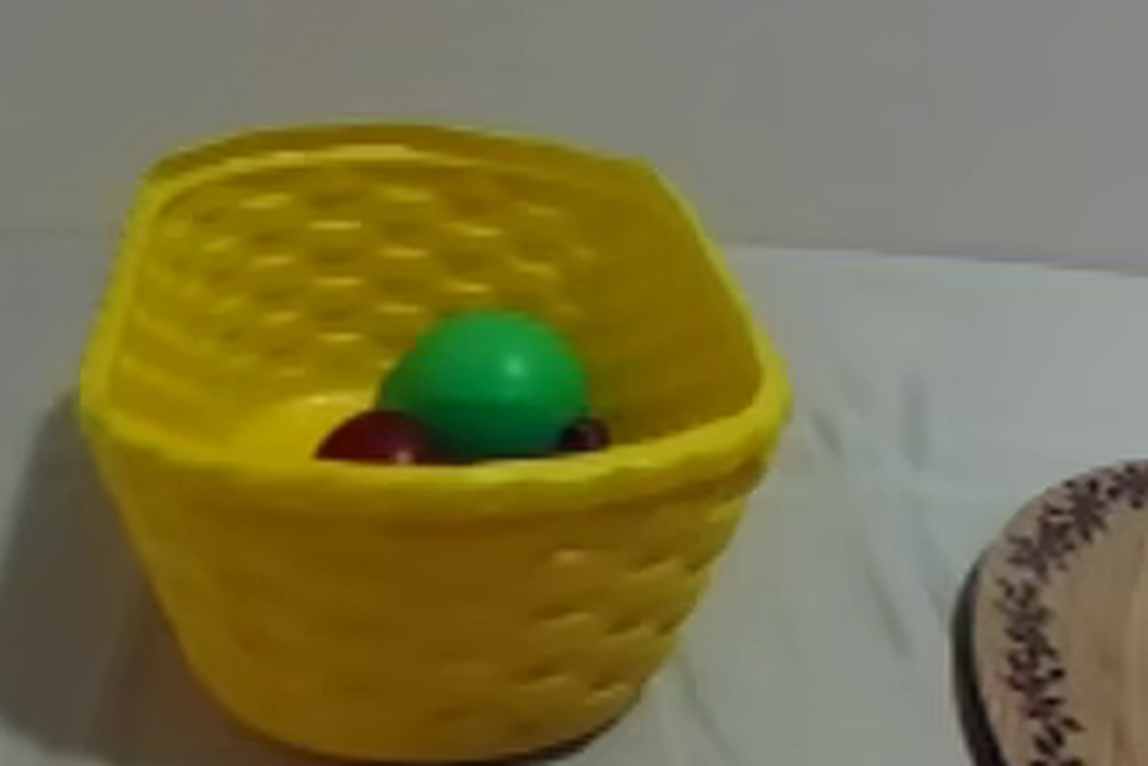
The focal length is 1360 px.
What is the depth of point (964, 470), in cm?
51.1
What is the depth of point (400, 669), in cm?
33.8
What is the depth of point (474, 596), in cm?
32.1
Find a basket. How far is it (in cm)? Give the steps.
Pixel: (418, 568)
Edges: (87, 430), (772, 463)
Apparent span = √((772 − 87)² + (463 − 430)²) = 686 px
Physical span ≈ 16.6 cm
Distance from the camera = focal length × physical span / apparent span = 1360 × 16.6 / 686 = 32.9 cm
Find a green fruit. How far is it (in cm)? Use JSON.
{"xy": [484, 379], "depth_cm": 43.9}
